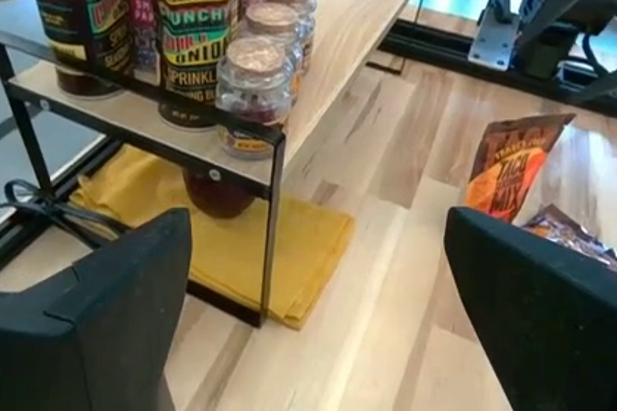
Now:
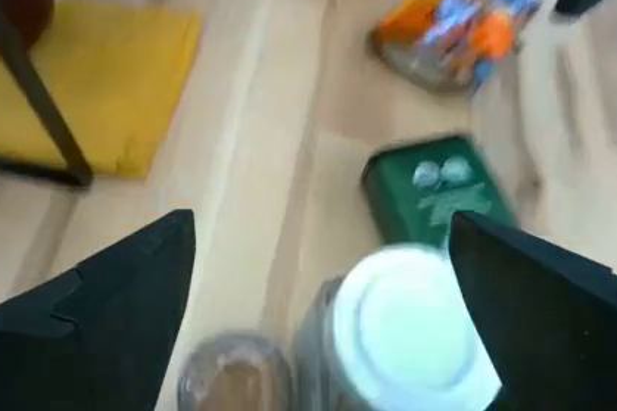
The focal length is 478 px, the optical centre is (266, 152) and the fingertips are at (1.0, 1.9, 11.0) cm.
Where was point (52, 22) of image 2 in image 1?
[252, 202]
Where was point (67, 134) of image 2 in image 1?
[269, 289]
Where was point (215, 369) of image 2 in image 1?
out of view
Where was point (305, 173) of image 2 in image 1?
[420, 353]
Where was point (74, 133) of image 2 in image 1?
[270, 288]
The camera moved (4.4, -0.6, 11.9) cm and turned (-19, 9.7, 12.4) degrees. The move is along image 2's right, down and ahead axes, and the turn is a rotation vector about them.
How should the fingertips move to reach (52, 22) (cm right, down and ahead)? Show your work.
Match in image 1: (252, 202)
Lens distortion: small
With the camera's turn undone = (252, 202) rotated by (19, -9.7, -12.4) degrees = (163, 53)
Shift in x = 163 - 52 = 111 px
Pixels from centre = 163 - 266 = -103 px
Depth = (focal length · move right - pixels from centre · move ahead) / shift = (478 · 4.4 - (-103) · 11.9) / 111 = (2103.2 - (-1225.7)) / 111 = 3328.9 / 111 = 30.0 cm
Right of the camera ≈ -13.6 cm
Down from the camera ≈ -8.2 cm
From the fingertips = (right, down, depth) - fingertips = (-13.6, -8.2, 30.0) - (1.0, 1.9, 11.0) = (-14.6, -10.1, 19.0) cm
Between the fingers? no
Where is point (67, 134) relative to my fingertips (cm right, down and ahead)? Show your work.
Match in image 1: (269, 289)
Lens distortion: small
With the camera's turn undone = (269, 289) rotated by (19, -9.7, -12.4) degrees = (200, 133)
Shift in x = 200 - 67 = 133 px
Pixels from centre = 200 - 266 = -66 px
Depth = (focal length · move right - pixels from centre · move ahead) / shift = (478 · 4.4 - (-66) · 11.9) / 133 = (2103.2 - (-785.4)) / 133 = 2888.6 / 133 = 21.7 cm
Right of the camera = (x - centre x) · depth / focal length = (67 - 266) · 21.7 / 478 = -9.0 cm
Down from the camera = (y - centre y) · depth / focal length = (134 - 152) · 21.7 / 478 = -0.8 cm
From the fingertips = (right, down, depth) - fingertips = (-9.0, -0.8, 21.7) - (1.0, 1.9, 11.0) = (-10.0, -2.7, 10.7) cm
Between the fingers? no
